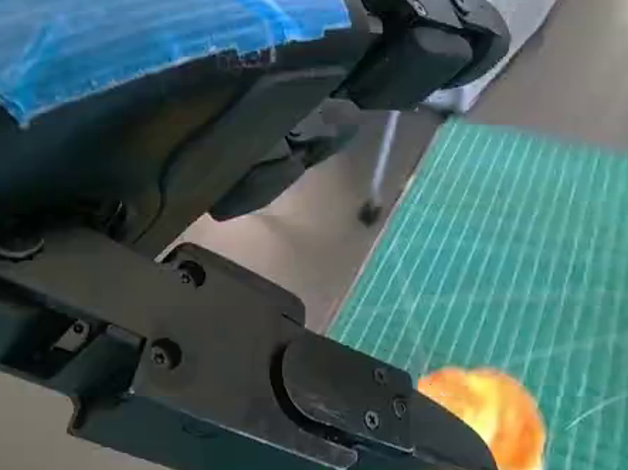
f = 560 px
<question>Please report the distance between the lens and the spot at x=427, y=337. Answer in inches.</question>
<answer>approx. 12.0 in</answer>
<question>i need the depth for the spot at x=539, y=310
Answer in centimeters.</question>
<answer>approx. 31.1 cm</answer>
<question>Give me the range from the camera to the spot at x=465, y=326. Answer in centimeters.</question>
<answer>approx. 30.8 cm</answer>
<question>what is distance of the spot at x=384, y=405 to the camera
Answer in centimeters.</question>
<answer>approx. 9.2 cm</answer>
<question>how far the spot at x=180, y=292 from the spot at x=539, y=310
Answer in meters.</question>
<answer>approx. 0.280 m</answer>
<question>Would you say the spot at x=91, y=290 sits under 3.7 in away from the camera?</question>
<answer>yes</answer>
